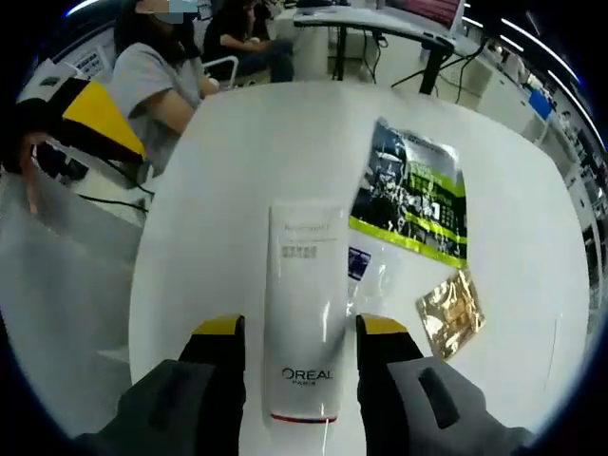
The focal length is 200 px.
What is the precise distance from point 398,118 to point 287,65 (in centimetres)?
131.2

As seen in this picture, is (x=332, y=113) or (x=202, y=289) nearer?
(x=202, y=289)

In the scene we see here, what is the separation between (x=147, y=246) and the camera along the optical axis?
6.29 inches

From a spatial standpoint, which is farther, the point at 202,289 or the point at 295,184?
the point at 295,184

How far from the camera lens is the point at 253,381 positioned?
11.2 centimetres

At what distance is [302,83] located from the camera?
268 millimetres

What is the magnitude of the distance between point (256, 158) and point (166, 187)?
0.359 feet

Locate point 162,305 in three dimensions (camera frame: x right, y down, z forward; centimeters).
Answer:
(-12.0, 6.7, 13.6)

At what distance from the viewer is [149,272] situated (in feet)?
0.489

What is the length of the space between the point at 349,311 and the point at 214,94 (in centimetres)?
38.1

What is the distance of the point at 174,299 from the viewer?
13.9cm

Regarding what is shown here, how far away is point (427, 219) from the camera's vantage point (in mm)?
156

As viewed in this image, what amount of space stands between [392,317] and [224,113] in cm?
31.3

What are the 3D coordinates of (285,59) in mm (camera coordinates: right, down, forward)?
(-103, -1152, 1006)

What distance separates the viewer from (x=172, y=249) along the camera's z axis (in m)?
0.158

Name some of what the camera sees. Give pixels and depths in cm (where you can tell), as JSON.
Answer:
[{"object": "green-and-black foil packet", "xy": [413, 204], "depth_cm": 16.3}, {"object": "white tube", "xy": [304, 313]}, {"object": "desk", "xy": [237, 161], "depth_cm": 19.5}, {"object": "small clear sachet", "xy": [366, 275]}, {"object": "gold foil sachet", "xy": [451, 312], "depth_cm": 12.2}]

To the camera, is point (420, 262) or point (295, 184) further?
point (295, 184)

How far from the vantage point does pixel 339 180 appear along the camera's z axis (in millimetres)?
179
